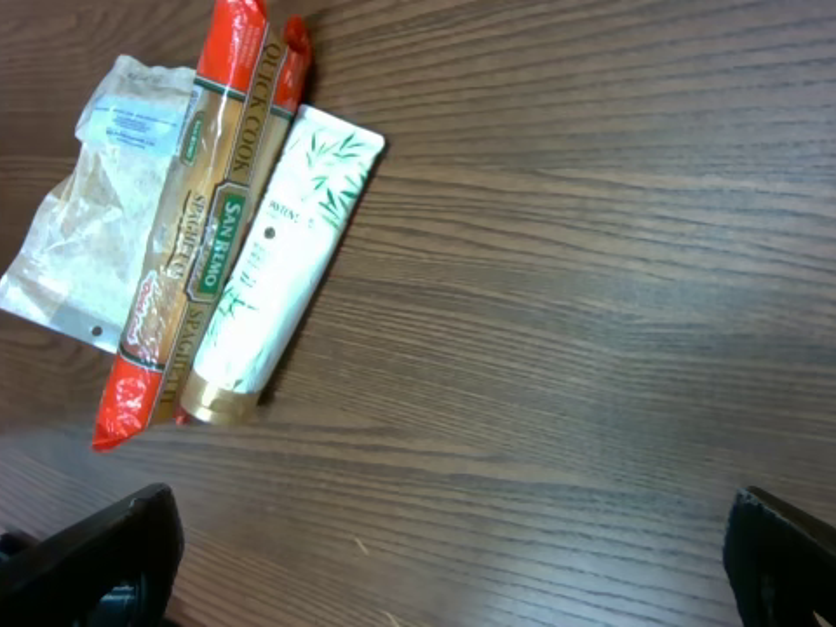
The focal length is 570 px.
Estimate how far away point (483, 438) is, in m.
0.334
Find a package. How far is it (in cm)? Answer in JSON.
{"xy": [68, 281], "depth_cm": 43.0}
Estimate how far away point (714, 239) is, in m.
0.278
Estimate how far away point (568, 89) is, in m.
0.306
